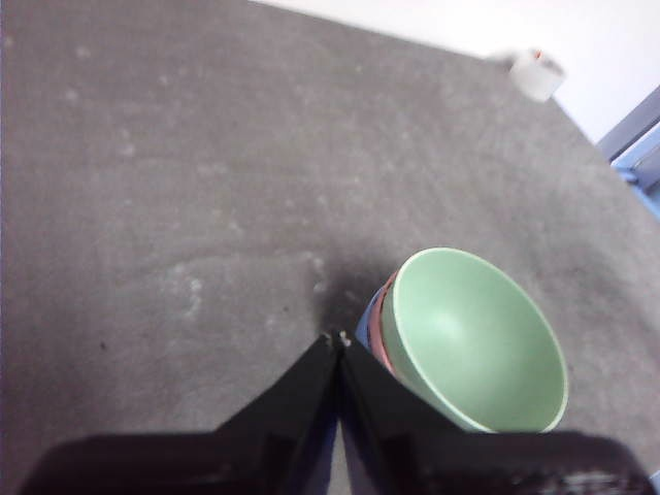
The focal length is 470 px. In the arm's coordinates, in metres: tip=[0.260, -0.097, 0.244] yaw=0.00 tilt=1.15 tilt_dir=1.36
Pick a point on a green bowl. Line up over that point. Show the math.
Green bowl: at (473, 347)
Where the gripper would land: below the picture
Offset right in the picture ≈ 0.215 m
Offset up in the picture ≈ 0.147 m
Picture right, in the arm's axes = (cos(yaw), sin(yaw)) = (cos(0.00), sin(0.00)) = (1.000, 0.000)
Picture up, in the arm's axes = (-sin(yaw), cos(yaw)) = (0.000, 1.000)
Move = offset right × picture right + offset up × picture up = 0.215 × (1.000, 0.000) + 0.147 × (0.000, 1.000) = (0.215, 0.147) m
Target = tip + move = (0.260, -0.097) + (0.215, 0.147) = (0.475, 0.050) m
Distance to move = √(0.215² + 0.147²) = 0.260 m
Lined up before the move (within 0.02 m)? 0.260 ≥ 0.02, so no
